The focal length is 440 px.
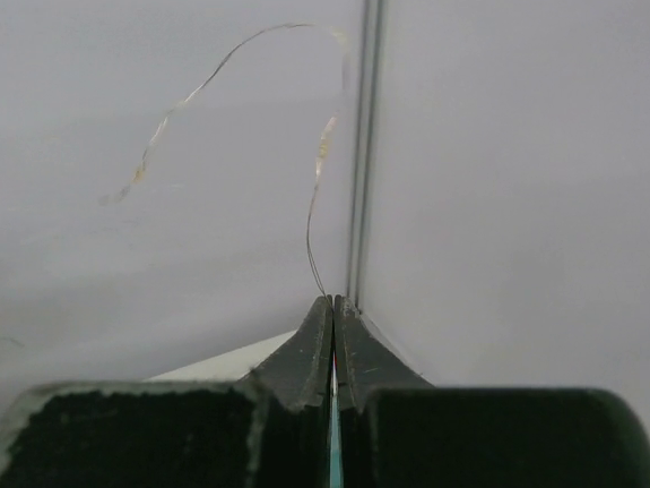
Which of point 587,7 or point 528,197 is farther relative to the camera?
point 528,197

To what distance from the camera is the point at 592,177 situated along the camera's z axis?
43.1cm

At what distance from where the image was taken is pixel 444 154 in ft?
2.034

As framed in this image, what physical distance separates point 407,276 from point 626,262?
0.385 meters

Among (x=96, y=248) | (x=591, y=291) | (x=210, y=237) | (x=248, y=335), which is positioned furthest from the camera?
(x=248, y=335)

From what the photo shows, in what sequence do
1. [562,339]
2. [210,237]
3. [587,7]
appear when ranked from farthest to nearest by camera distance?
[210,237], [562,339], [587,7]

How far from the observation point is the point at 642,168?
15.23 inches

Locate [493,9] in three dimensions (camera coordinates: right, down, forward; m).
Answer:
(0.191, -0.265, 0.498)

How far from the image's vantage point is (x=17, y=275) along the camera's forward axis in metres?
0.649

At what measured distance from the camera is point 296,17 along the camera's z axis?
0.650 metres

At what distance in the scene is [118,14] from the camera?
0.557 meters

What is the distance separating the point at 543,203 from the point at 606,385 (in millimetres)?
209

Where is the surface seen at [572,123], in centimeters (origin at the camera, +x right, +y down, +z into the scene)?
(25.0, -12.1, 43.9)

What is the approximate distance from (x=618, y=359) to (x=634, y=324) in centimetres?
4.6

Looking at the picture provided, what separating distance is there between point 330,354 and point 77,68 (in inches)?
24.23

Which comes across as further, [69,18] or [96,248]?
[96,248]

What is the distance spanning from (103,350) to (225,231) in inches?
11.66

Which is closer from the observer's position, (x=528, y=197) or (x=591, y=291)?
(x=591, y=291)

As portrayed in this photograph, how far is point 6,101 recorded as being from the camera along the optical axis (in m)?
0.548

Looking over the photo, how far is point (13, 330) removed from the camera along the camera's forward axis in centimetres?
68.2

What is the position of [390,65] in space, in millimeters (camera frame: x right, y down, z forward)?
(102, -277, 688)

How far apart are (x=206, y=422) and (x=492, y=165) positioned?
56.9 centimetres

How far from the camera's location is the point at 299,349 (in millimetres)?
96
